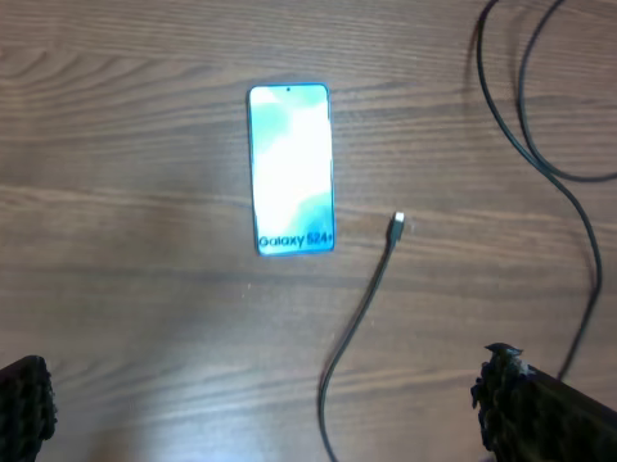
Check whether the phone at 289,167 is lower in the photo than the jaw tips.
no

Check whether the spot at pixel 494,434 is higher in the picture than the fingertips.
no

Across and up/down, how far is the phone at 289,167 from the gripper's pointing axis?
right 3.4 centimeters / down 4.5 centimeters

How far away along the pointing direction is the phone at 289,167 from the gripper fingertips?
approx. 30.4 centimeters

